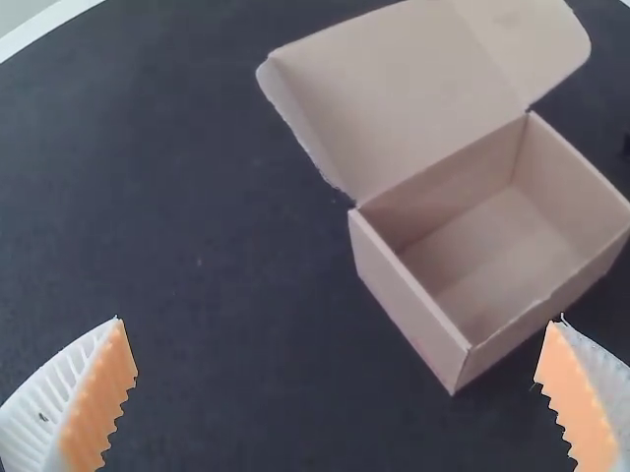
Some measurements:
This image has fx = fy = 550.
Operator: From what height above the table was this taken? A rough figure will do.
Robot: 0.38 metres
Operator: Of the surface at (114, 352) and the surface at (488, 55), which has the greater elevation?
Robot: The surface at (114, 352)
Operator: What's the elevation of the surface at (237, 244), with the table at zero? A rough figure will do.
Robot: 0.00 metres
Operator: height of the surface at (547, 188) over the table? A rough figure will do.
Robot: 0.03 metres
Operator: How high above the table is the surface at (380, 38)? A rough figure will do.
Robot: 0.14 metres
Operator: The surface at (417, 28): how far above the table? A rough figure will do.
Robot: 0.14 metres
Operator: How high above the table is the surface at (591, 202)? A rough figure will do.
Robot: 0.06 metres
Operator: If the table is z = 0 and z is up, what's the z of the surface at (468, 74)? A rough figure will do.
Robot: 0.11 metres
